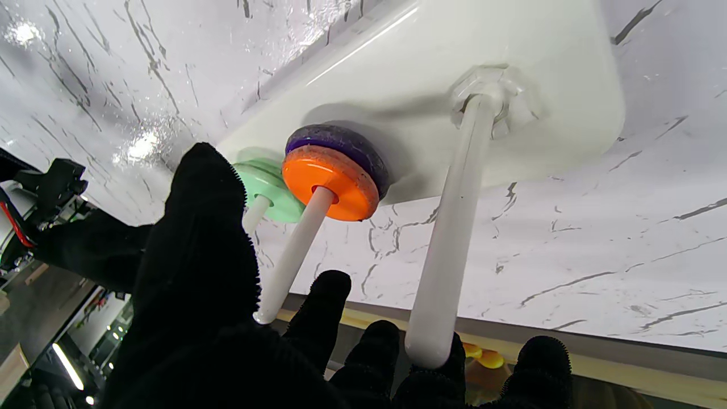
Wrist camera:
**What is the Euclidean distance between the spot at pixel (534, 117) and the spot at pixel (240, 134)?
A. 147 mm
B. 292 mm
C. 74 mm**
A.

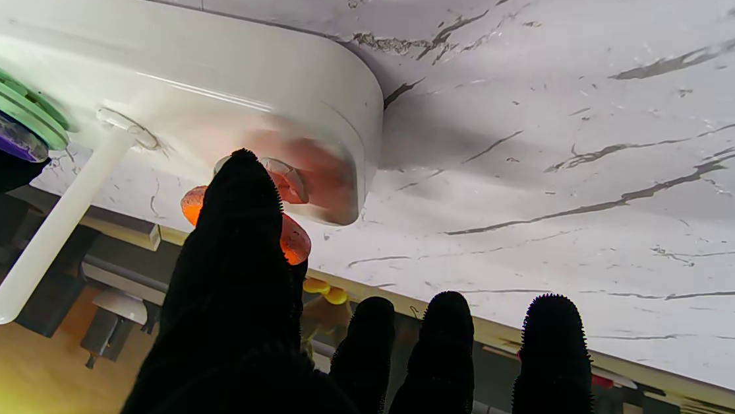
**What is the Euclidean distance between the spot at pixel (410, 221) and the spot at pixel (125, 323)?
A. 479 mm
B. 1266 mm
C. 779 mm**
C.

